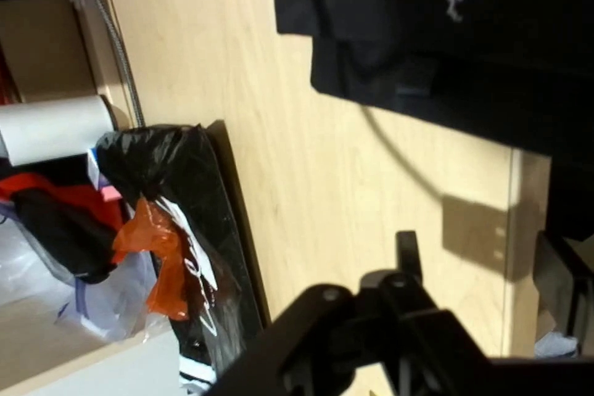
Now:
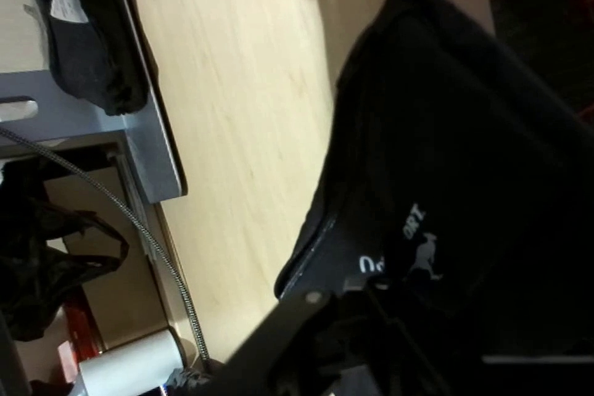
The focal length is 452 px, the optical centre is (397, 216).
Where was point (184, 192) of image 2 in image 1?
out of view
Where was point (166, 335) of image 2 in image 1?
[95, 100]
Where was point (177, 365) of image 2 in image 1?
[108, 129]
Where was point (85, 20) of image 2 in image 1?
out of view
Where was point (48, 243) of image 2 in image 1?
out of view
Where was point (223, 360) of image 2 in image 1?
[163, 122]
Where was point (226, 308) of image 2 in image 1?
[172, 44]
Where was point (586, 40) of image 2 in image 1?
out of view
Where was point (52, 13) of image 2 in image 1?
out of view
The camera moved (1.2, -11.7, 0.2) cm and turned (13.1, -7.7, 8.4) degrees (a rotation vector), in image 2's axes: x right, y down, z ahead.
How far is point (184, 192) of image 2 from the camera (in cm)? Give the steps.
Match in image 1: out of view, so can't triangulate
Depth ≈ 43.8 cm
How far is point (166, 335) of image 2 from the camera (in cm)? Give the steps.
Match in image 1: (95, 100)
Lens distortion: small
With the camera's turn undone = (95, 100) rotated by (-13.1, 7.7, -8.4) degrees = (176, 247)
Disparity in y = 247 - 335 = -88 px
Pixels from centre = 247 - 216 = 31 px
Depth = (focal length · move down - pixels from centre · move ahead) / disparity = (452 · (-11.7) - 31 · 0.2) / (-88) = (-5288.4 - 6.2) / (-88) = -5294.6 / (-88) = 60.2 cm
